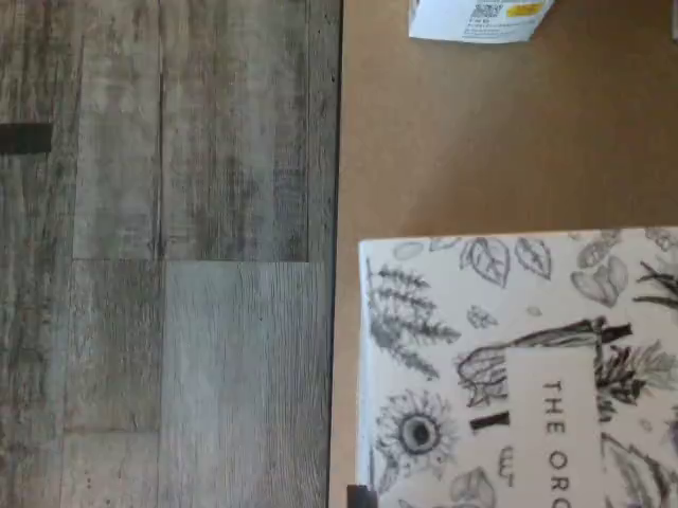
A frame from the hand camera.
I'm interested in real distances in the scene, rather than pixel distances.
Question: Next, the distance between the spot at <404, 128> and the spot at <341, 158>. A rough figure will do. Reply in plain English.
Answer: roughly 3 cm

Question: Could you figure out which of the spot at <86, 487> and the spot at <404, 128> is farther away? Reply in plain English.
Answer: Probably the spot at <86, 487>.

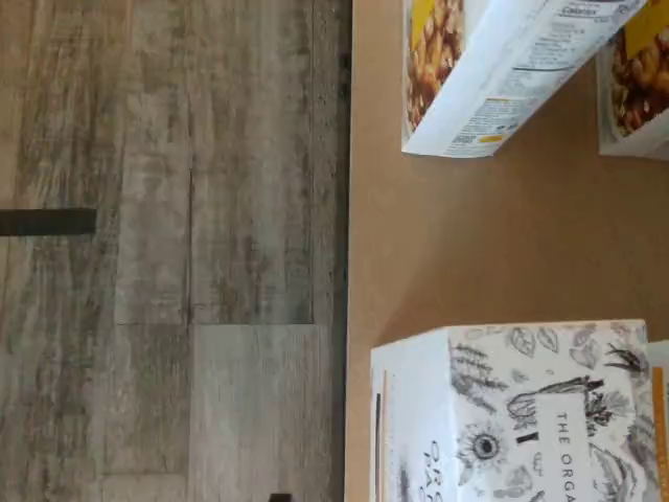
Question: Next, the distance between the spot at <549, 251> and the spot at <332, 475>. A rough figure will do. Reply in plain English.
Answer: roughly 20 cm

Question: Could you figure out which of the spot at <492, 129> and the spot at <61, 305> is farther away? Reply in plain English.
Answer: Probably the spot at <61, 305>.

